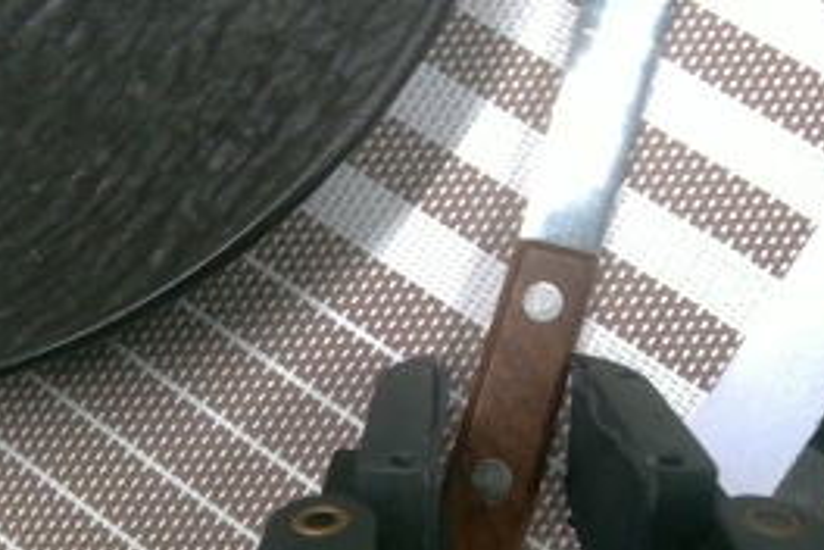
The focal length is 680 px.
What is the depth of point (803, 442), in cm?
11.1
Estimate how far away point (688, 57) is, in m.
0.115
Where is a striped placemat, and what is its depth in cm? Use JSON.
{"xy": [73, 485], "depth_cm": 11.7}
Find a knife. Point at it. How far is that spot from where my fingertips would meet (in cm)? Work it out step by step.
Where the fingertips would meet: pixel (492, 420), depth ≈ 11.4 cm
Knife: pixel (504, 435), depth ≈ 9.4 cm
Ahead = object depth - fingertip depth = 9.4 - 11.4 = -2.0 cm
Right of the fingertips ≈ 0.0 cm
Down from the fingertips ≈ 0.1 cm
Distance = sqrt(ahead^2 + right^2 + down^2) = sqrt((-2.0)^2 + 0.0^2 + 0.1^2) = 2.0 cm
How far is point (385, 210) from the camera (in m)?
0.117
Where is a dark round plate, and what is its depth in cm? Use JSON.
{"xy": [42, 151], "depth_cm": 10.8}
